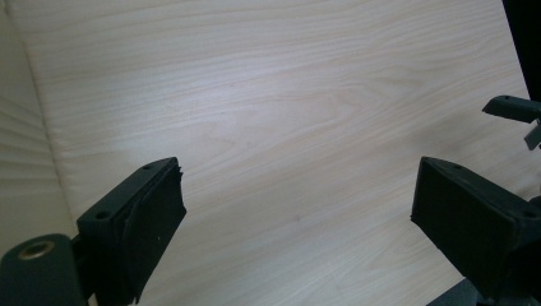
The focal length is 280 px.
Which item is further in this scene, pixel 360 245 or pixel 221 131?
pixel 360 245

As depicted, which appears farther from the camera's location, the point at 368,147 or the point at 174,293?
the point at 368,147

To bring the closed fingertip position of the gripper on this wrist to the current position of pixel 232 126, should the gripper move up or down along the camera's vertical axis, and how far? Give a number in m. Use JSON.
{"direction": "up", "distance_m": 0.031}

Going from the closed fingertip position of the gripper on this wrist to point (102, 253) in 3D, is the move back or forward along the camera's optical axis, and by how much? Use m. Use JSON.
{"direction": "back", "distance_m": 0.050}

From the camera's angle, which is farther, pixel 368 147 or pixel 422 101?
pixel 422 101

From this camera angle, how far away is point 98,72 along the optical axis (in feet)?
0.711

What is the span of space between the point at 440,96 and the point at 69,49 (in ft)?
1.271

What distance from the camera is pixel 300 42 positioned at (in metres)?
0.278

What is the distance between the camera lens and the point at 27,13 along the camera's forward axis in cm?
20.4

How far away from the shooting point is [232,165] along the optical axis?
0.813ft

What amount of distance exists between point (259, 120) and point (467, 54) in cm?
30.6

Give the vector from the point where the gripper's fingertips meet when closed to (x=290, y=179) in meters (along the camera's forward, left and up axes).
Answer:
(0.152, -0.009, -0.017)

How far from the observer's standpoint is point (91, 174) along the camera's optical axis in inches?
8.29

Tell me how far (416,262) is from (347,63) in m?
0.235

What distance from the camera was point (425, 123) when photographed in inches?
12.95

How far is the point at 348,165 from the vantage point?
0.289 m

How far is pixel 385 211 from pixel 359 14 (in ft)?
0.716

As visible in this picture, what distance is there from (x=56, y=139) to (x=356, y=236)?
279mm

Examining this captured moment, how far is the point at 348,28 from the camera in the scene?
29.9 cm

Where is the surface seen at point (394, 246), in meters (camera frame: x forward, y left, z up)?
(0.302, -0.136, -0.103)

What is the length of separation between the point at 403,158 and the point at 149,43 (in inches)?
11.15

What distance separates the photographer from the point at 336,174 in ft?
0.929

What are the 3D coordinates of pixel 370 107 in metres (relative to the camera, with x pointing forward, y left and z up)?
(0.303, -0.109, 0.050)

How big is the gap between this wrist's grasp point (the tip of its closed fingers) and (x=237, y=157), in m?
0.142

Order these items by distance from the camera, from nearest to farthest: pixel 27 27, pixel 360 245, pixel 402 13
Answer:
pixel 27 27, pixel 360 245, pixel 402 13

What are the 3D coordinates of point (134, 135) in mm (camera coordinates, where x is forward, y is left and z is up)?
(222, 110, 14)

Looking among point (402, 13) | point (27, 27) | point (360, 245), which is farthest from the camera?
point (402, 13)
